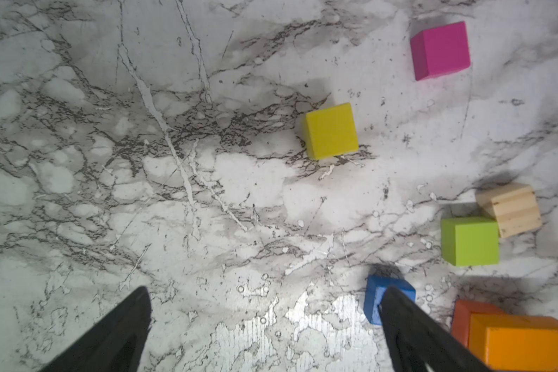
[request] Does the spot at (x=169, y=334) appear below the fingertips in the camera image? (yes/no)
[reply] Yes.
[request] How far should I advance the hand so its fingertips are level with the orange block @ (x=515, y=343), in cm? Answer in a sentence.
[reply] The orange block @ (x=515, y=343) lies ahead of the gripper tips, along the gripper axis, by 3.0 centimetres.
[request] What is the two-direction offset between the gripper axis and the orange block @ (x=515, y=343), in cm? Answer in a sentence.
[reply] Move the gripper 17.4 centimetres to the right and 8.6 centimetres down.
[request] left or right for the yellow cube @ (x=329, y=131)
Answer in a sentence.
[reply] To line up with the yellow cube @ (x=329, y=131), the gripper must shift right.
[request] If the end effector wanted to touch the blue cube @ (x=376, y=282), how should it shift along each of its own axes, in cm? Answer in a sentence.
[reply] It's 8.7 centimetres to the right, 6.6 centimetres down and 6.1 centimetres forward in the gripper's frame.
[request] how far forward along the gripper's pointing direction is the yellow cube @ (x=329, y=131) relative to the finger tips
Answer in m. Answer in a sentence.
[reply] The gripper's remaining advance to be level with the yellow cube @ (x=329, y=131) is 0.088 metres.
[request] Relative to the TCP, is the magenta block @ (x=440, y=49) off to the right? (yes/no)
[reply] Yes
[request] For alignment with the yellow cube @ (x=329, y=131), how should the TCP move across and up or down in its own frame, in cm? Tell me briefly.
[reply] It's 4.6 centimetres to the right and 3.6 centimetres up.
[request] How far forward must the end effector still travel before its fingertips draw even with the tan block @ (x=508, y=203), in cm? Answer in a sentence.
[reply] The approach depth from the fingertips to the tan block @ (x=508, y=203) is about 7.7 centimetres.
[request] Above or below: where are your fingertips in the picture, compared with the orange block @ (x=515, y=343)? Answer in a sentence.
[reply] The fingertips appear above the orange block @ (x=515, y=343) in the picture.
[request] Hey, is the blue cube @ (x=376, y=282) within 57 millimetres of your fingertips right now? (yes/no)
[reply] No
